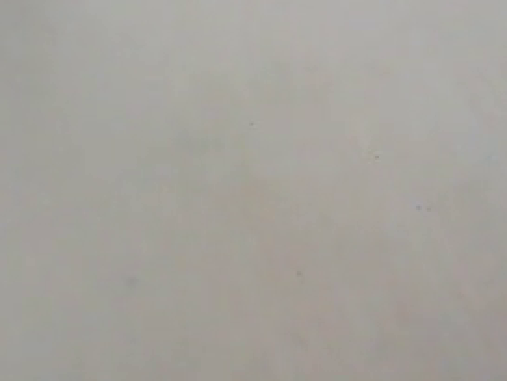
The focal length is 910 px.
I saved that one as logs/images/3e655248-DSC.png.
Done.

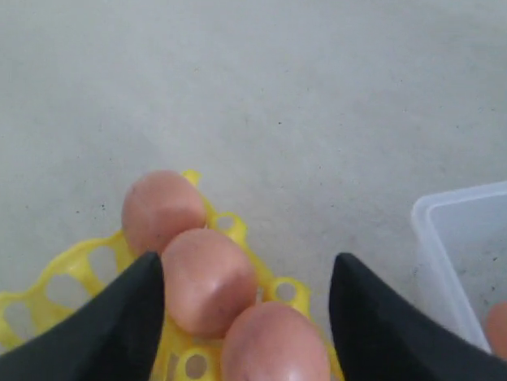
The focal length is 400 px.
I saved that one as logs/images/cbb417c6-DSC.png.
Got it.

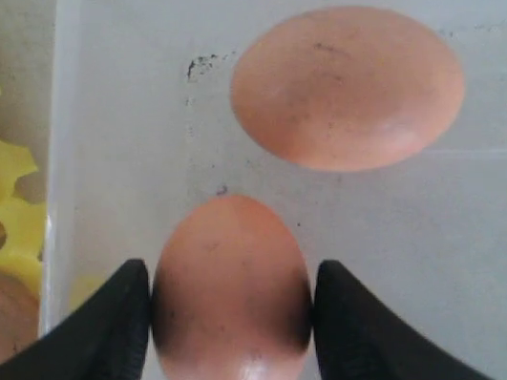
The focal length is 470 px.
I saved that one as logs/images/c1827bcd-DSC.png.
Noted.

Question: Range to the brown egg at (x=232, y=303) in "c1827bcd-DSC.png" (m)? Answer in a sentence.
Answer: From where the picture was taken, the brown egg at (x=232, y=303) in "c1827bcd-DSC.png" is about 0.104 m away.

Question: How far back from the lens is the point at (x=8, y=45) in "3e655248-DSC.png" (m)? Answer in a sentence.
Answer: The picture puts the point at (x=8, y=45) in "3e655248-DSC.png" at a depth of 0.420 m.

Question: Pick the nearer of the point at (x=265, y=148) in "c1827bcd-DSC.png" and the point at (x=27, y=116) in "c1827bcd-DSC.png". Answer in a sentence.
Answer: Comparing the point at (x=265, y=148) in "c1827bcd-DSC.png" with the point at (x=27, y=116) in "c1827bcd-DSC.png", the nearer to the camera is the point at (x=265, y=148) in "c1827bcd-DSC.png".

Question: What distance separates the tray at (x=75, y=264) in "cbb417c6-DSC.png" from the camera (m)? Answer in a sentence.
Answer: The camera sees the tray at (x=75, y=264) in "cbb417c6-DSC.png" at a depth of 0.223 m.

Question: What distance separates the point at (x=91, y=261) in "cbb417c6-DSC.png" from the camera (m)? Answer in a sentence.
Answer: As far as I can tell, the point at (x=91, y=261) in "cbb417c6-DSC.png" is 0.240 m from the camera.

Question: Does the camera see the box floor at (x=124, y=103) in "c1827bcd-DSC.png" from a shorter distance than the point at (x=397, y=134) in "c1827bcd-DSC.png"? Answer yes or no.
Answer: No

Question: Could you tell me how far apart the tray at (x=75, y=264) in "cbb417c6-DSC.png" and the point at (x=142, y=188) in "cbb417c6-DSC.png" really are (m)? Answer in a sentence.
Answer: The Euclidean distance from the tray at (x=75, y=264) in "cbb417c6-DSC.png" to the point at (x=142, y=188) in "cbb417c6-DSC.png" measures 0.066 m.

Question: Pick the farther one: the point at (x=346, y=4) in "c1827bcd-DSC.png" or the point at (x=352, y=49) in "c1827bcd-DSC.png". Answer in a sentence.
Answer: Of the point at (x=346, y=4) in "c1827bcd-DSC.png" and the point at (x=352, y=49) in "c1827bcd-DSC.png", the one with the larger depth is the point at (x=346, y=4) in "c1827bcd-DSC.png".

